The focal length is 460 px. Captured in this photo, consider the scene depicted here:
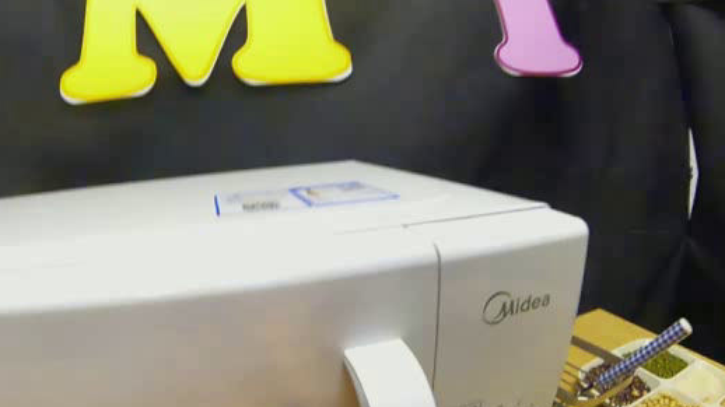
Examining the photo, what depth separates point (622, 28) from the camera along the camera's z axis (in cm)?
65.4

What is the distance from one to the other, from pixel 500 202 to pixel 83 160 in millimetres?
424

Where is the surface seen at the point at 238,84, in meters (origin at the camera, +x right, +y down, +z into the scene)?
(-0.136, -0.155, 0.476)

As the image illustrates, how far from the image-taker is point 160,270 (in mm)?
114

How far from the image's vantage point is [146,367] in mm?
107

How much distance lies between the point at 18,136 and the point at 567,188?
0.723 metres

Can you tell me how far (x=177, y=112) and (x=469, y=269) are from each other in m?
0.415

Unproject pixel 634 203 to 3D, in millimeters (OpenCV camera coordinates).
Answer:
(469, -7, 666)

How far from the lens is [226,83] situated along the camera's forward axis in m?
0.471

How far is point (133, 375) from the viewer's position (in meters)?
0.106

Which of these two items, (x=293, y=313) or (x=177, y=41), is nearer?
(x=293, y=313)

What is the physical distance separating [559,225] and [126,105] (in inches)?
17.52

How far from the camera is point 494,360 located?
0.491 ft

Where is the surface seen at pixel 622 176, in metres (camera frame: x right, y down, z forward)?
(0.434, -0.056, 0.655)

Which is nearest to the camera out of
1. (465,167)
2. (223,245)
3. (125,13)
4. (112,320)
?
(112,320)

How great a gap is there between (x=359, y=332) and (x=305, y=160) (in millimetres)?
390

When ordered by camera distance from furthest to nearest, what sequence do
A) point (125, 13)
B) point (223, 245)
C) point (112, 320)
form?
point (125, 13)
point (223, 245)
point (112, 320)

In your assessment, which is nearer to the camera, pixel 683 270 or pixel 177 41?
pixel 177 41

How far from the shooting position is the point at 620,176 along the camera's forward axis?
65.4 cm

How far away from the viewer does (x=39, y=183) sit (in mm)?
387

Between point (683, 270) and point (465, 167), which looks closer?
point (465, 167)

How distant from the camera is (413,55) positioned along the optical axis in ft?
1.774

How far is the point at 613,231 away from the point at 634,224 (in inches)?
2.36
